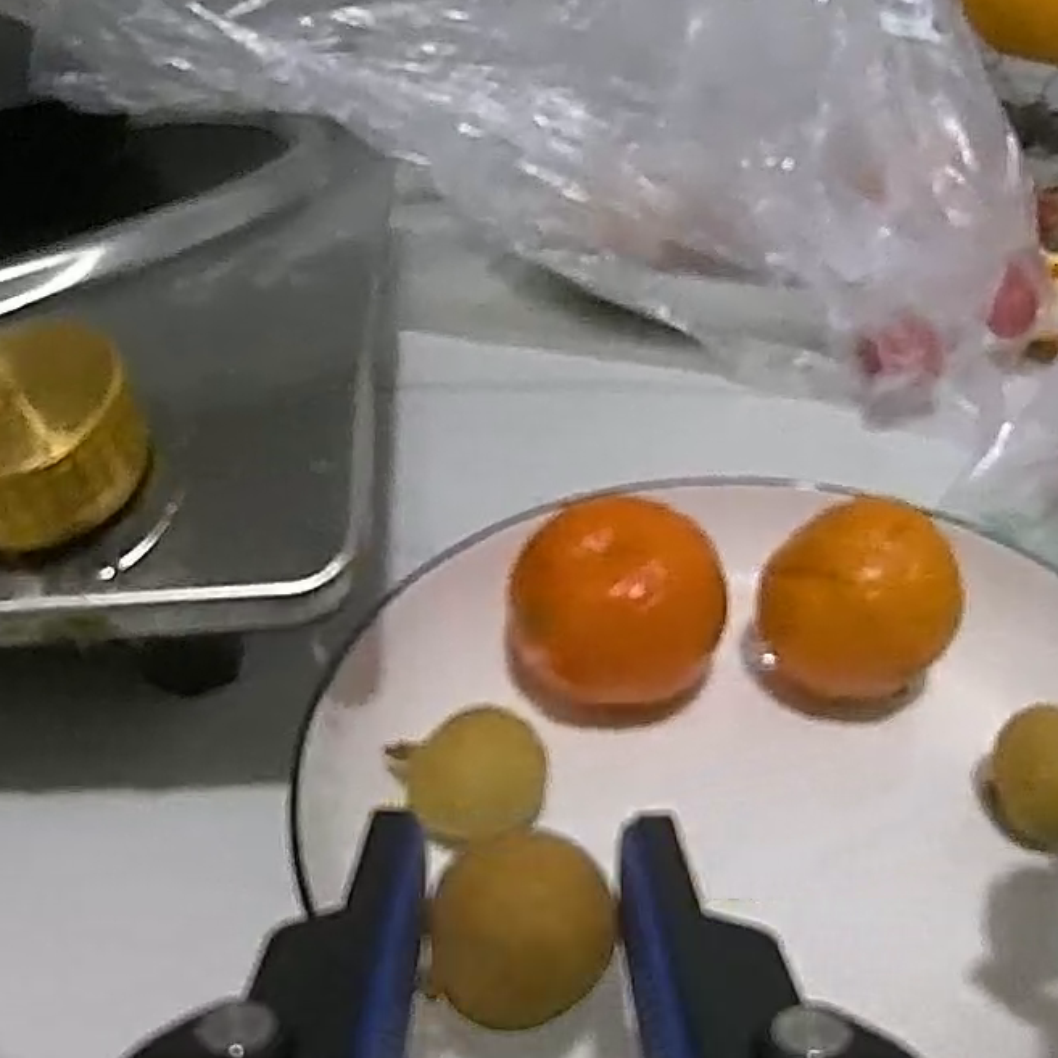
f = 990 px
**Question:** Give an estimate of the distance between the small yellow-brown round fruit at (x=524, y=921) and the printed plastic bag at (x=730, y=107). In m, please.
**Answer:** about 0.28 metres

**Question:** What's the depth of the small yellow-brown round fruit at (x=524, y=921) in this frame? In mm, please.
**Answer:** about 112 millimetres

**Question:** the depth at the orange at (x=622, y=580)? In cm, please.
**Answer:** about 19 centimetres

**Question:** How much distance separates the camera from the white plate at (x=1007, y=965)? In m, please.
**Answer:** about 0.15 metres

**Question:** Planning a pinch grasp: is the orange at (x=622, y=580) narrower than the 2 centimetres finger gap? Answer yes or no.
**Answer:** no

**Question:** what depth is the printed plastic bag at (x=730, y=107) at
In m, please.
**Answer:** about 0.30 metres

